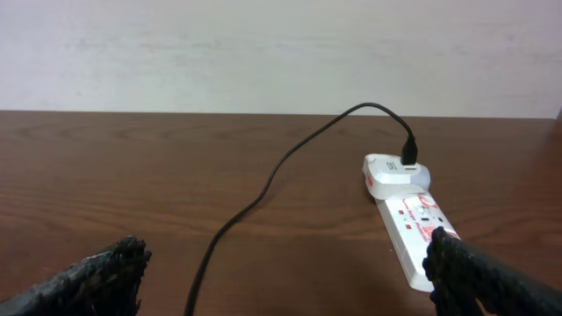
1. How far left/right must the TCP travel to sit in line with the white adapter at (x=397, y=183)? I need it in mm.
Right: 135 millimetres
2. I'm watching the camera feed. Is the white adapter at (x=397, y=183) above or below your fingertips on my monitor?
Above
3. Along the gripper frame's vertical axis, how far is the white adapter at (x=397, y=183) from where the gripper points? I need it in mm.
Down: 92 millimetres
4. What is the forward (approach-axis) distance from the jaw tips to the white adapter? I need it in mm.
Approximately 214 millimetres
